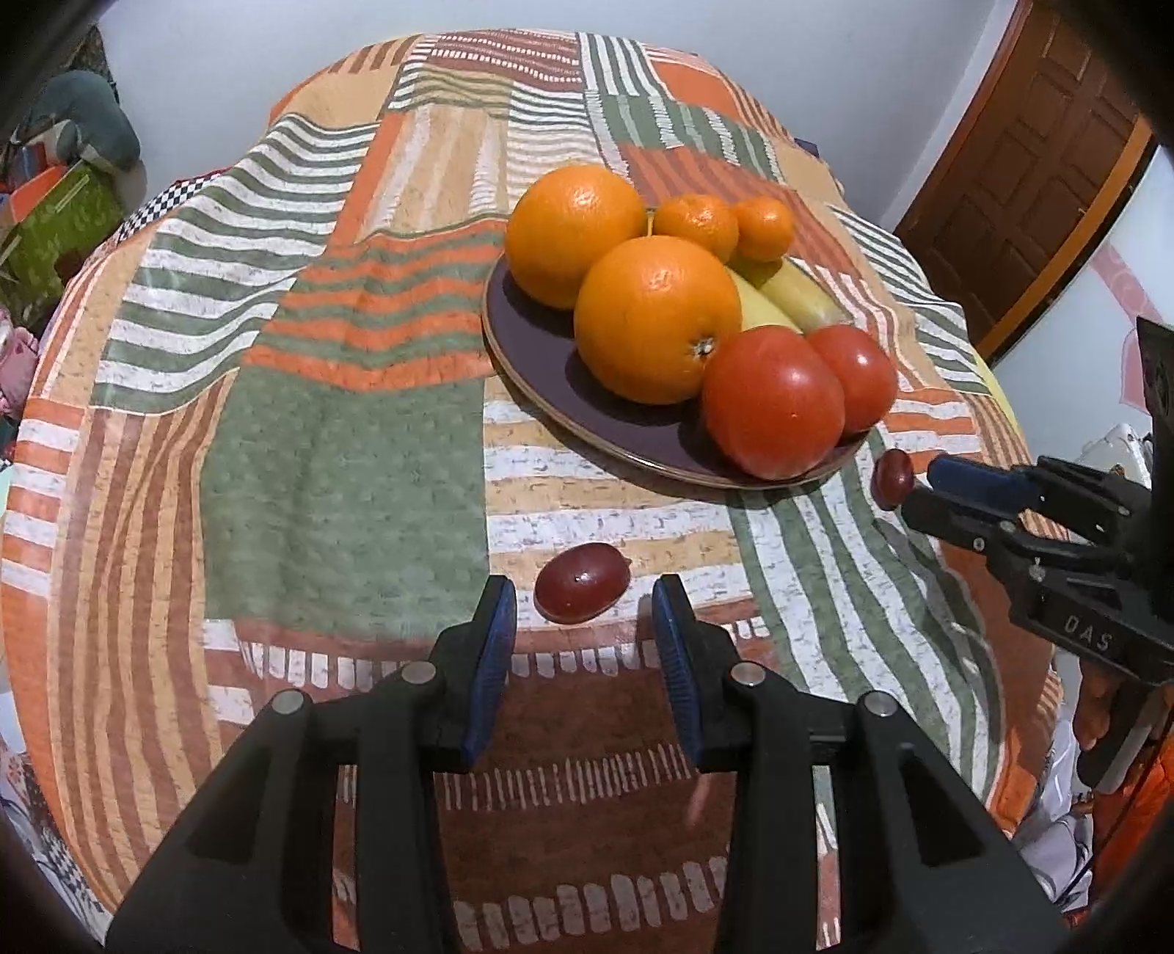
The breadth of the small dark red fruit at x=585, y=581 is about 21mm.
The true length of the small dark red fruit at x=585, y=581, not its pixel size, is 29mm.
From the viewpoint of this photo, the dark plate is 176mm away.
